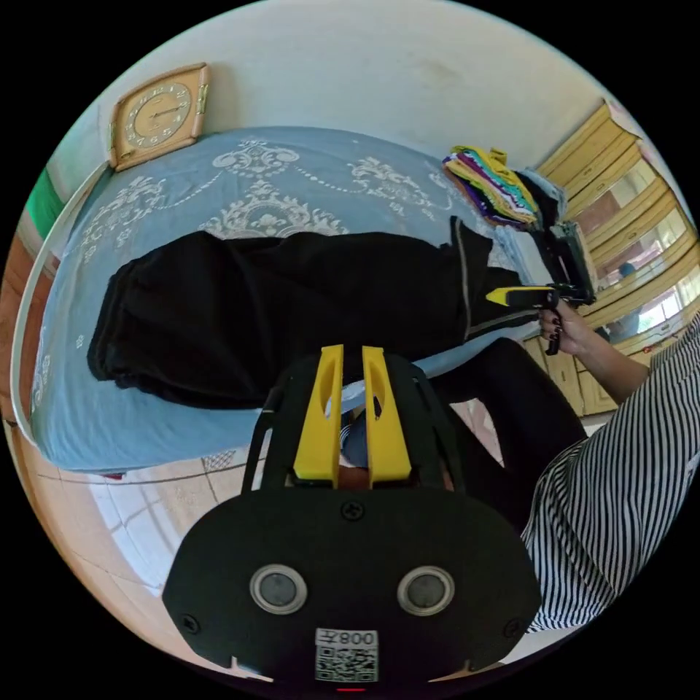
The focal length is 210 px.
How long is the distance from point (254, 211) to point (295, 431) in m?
0.401

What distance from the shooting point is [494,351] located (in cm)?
38.1

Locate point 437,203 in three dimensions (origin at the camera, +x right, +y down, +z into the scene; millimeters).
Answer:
(267, -477, 510)

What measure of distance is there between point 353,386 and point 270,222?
314mm

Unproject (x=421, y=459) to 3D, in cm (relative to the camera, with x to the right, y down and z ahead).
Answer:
(2.4, 3.7, 6.5)

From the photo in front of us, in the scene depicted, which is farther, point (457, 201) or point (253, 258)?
point (457, 201)

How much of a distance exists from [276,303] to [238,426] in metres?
0.153

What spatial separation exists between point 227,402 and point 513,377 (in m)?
0.490

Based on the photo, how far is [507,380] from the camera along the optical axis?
0.353m

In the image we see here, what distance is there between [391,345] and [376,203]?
1.205 feet

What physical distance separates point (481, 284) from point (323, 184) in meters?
0.441

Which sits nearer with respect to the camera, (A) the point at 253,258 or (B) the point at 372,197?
(A) the point at 253,258

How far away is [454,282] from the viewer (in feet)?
1.214

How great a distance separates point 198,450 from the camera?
0.604 feet

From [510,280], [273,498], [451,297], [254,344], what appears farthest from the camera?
[510,280]

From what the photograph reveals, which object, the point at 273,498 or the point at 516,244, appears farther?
the point at 516,244

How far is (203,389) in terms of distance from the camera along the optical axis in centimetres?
18.1

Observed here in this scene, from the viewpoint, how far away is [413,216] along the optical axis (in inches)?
17.10

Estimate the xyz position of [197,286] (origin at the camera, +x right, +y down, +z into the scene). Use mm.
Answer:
(-193, -86, 203)

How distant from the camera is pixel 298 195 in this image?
0.339 m

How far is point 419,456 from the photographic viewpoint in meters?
0.066

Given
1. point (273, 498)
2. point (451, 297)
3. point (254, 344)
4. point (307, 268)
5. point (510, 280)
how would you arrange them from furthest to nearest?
point (510, 280) > point (451, 297) > point (307, 268) > point (254, 344) > point (273, 498)

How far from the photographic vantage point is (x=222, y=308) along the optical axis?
0.691 feet
